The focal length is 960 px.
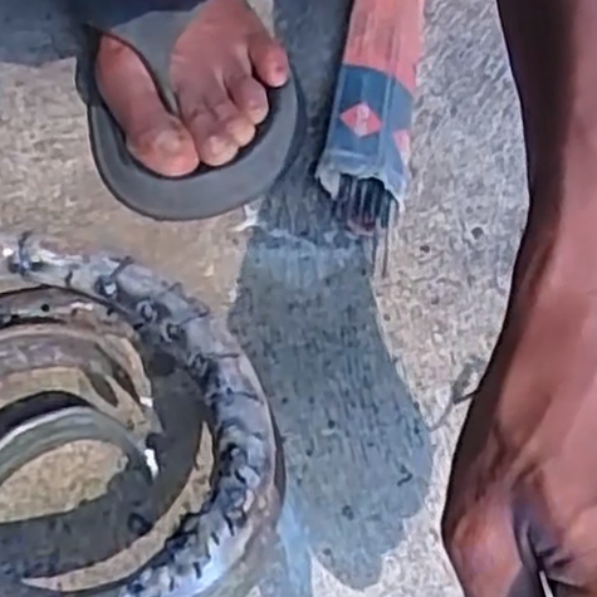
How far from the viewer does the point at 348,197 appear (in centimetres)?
49.1

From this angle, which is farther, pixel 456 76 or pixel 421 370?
pixel 456 76

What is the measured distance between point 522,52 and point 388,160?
0.148 meters

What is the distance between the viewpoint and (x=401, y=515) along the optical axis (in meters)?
0.410

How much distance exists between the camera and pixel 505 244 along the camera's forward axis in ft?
1.601

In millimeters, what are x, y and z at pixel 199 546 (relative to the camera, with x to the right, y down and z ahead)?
(-32, 81, 322)

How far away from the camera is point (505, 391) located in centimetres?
25.1

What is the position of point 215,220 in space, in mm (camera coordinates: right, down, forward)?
(-42, -40, 491)

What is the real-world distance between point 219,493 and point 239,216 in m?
0.192

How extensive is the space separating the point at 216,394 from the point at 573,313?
15.0 cm

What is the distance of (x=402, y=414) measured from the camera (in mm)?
435

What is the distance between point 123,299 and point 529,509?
19.8 cm

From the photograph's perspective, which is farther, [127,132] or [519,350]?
[127,132]

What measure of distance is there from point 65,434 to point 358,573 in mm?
132

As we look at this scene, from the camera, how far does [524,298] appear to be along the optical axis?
0.264 m

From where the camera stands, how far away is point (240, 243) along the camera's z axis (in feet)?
1.589

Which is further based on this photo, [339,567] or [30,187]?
[30,187]

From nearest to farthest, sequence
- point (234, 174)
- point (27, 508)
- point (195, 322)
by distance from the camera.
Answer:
1. point (195, 322)
2. point (27, 508)
3. point (234, 174)

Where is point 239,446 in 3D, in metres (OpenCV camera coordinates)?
(-0.021, 0.052, 0.343)

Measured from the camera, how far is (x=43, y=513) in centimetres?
40.9

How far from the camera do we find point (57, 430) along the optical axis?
15.56 inches

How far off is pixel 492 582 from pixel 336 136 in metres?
0.280

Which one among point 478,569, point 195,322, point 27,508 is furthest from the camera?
point 27,508
